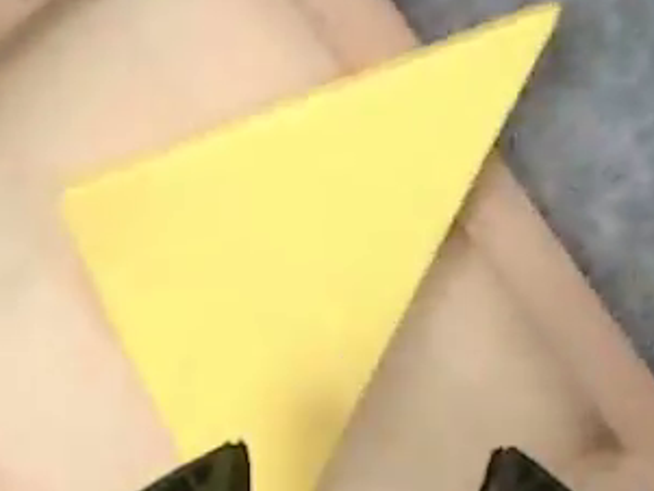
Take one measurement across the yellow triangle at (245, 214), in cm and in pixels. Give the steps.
Physical size: about 4.2 cm
Edges: (138, 159), (412, 301)
Size in pixels = sqrt((412 - 138)^2 + (301 - 159)^2) = 309 px
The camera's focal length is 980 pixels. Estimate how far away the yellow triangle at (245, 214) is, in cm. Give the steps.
Depth = focal length * physical size / size in pixels = 980 * 4.2 / 309 = 13.3 cm
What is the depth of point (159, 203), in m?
0.133
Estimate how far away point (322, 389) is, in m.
0.141
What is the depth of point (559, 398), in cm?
15.3
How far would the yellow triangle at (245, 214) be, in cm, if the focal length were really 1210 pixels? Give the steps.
Depth = focal length * physical size / size in pixels = 1210 * 4.2 / 309 = 16.4 cm
